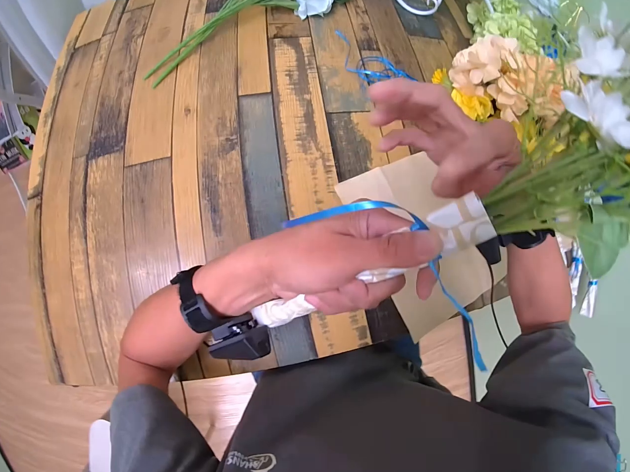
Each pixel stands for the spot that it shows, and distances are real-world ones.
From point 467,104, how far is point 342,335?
413 millimetres

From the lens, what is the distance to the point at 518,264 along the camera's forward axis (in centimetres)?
27.9

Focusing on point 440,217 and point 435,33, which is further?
point 435,33

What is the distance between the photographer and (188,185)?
0.419 meters

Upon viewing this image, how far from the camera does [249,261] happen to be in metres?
0.222

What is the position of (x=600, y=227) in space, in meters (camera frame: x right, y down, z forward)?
(0.162, -0.003, 0.118)

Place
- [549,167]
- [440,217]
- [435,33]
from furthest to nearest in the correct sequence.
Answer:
[435,33] → [440,217] → [549,167]

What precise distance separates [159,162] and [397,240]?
0.397m

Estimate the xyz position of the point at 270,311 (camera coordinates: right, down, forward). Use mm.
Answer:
(-41, 67, 268)

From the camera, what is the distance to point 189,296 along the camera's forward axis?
0.251 meters

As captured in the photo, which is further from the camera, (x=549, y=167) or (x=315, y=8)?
(x=315, y=8)

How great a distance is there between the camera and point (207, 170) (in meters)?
0.426

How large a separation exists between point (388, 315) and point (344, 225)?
0.270 metres

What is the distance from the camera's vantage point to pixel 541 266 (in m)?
0.257

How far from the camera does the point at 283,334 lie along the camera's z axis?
402 millimetres

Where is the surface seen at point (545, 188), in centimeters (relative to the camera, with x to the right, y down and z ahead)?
(12.4, -2.6, 13.0)

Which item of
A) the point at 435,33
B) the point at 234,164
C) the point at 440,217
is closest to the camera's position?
the point at 440,217

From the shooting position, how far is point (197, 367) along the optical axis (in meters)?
0.380

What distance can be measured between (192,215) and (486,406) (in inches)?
17.16

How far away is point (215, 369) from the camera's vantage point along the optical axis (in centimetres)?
38.2

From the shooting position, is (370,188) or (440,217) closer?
(440,217)

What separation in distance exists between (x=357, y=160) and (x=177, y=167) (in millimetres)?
278

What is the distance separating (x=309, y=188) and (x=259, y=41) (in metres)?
0.305
